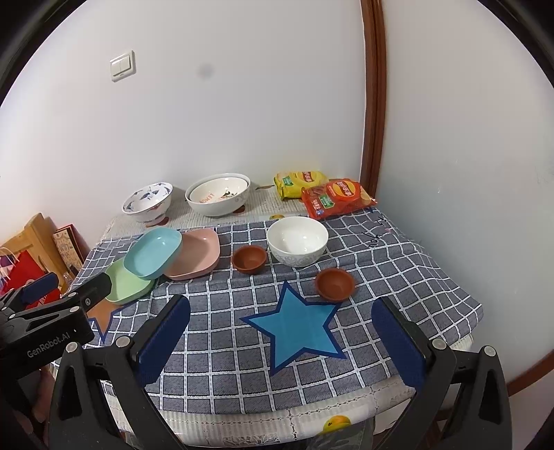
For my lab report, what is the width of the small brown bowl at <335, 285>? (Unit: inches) To fit around the small brown bowl at <335, 285>, the fingers should spread 2.8in.
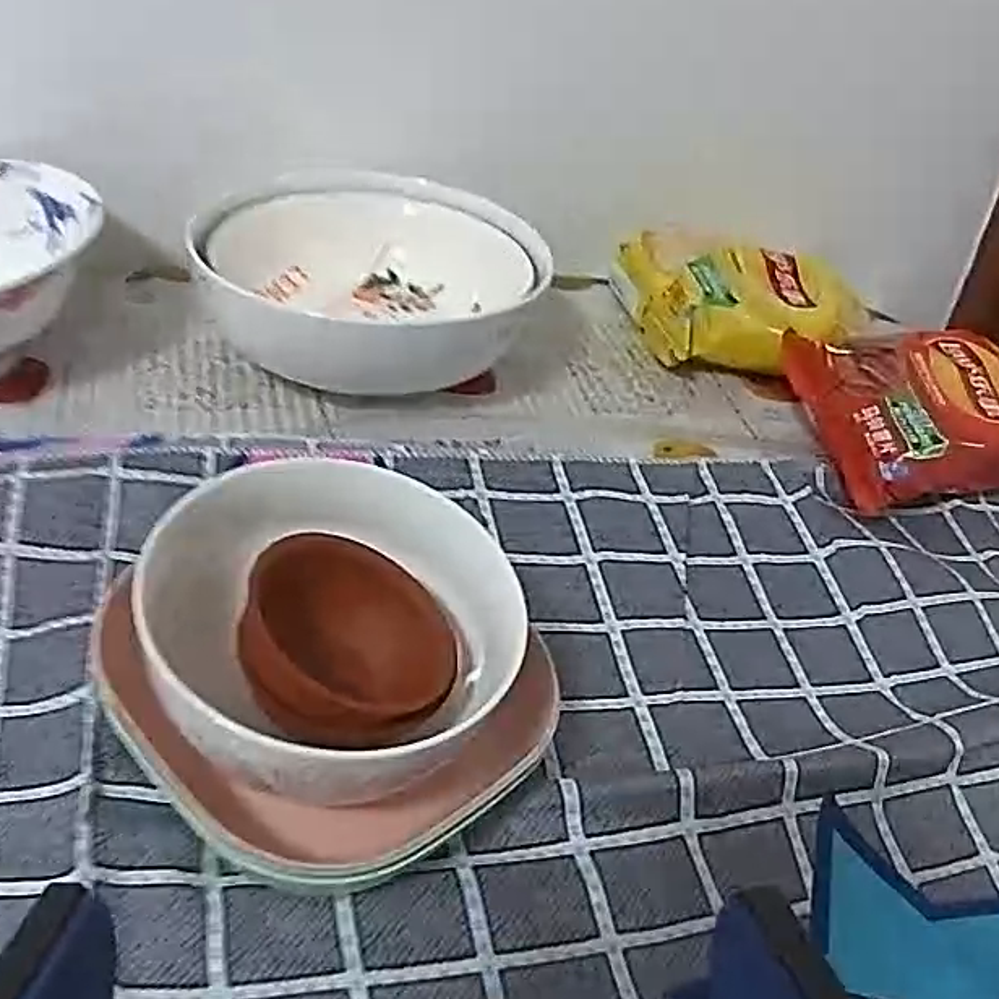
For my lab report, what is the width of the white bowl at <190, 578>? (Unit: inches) To fit around the white bowl at <190, 578>, the fingers should spread 4.7in.
